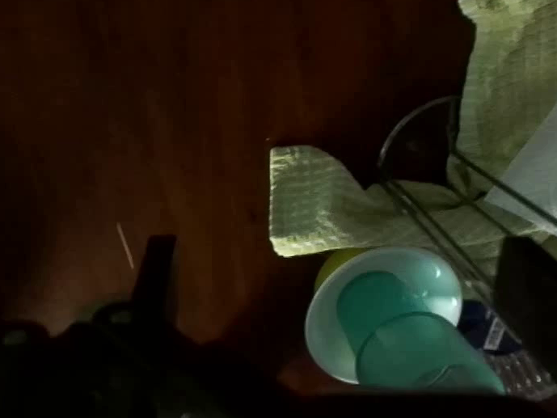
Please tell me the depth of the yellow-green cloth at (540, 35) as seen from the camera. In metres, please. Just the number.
0.464
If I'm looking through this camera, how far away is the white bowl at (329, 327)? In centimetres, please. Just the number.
52.4
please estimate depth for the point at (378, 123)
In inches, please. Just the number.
20.2
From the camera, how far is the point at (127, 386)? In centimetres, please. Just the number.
11.1
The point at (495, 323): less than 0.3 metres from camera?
No
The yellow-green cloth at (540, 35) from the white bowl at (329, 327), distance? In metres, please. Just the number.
0.287
